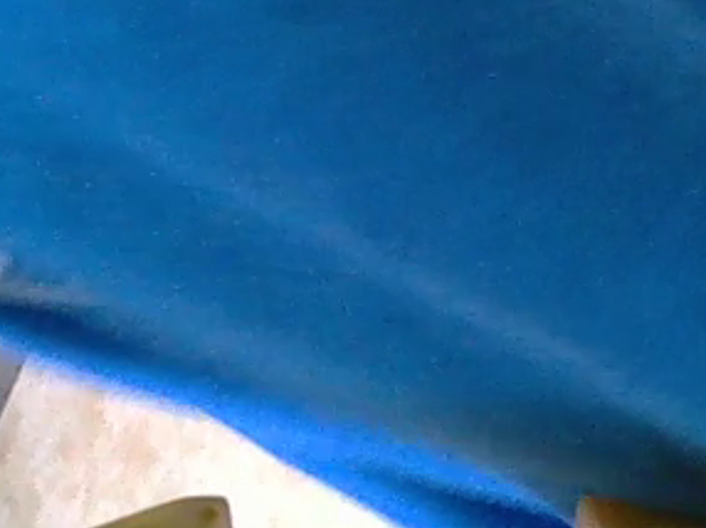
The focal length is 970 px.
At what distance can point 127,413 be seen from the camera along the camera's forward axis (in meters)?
0.568

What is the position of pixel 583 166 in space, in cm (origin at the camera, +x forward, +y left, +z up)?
(6.6, -1.6, 0.7)

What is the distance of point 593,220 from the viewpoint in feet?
0.217

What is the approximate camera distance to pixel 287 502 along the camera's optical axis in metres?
0.441

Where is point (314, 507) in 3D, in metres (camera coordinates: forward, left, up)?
(0.428, 0.016, -0.103)

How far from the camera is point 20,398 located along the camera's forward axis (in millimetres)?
675

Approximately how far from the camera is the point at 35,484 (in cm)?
61.8

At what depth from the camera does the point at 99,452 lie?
1.884ft

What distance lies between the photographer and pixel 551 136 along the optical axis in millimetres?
66

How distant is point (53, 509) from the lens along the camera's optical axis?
59.3 centimetres

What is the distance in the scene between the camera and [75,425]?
606mm
